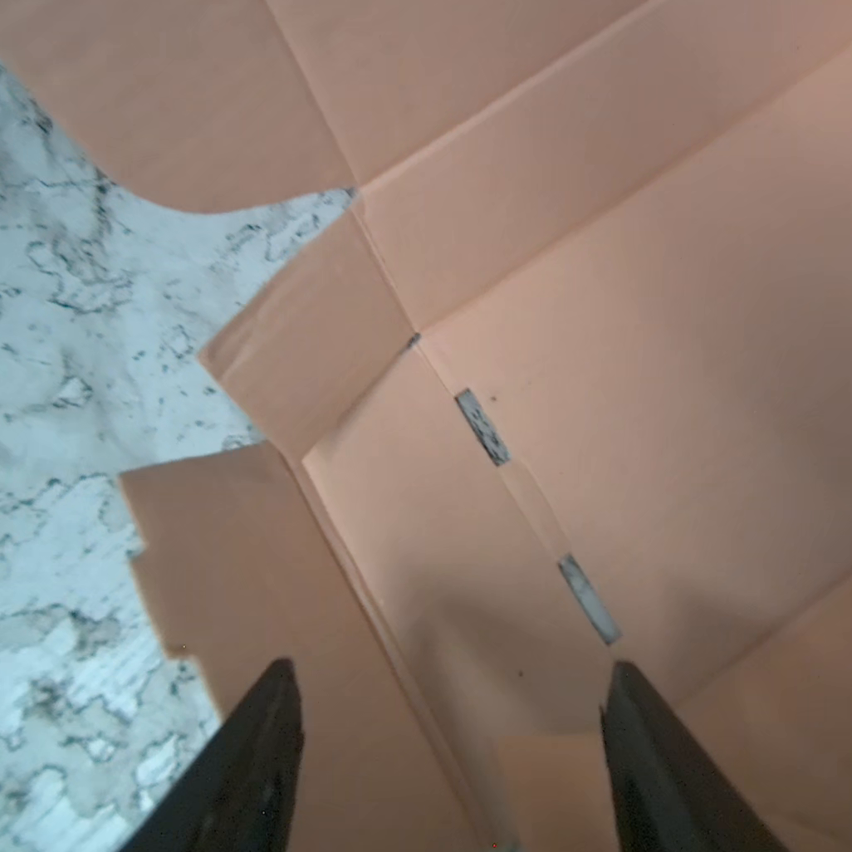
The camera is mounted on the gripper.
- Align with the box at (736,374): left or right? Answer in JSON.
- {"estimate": "right"}
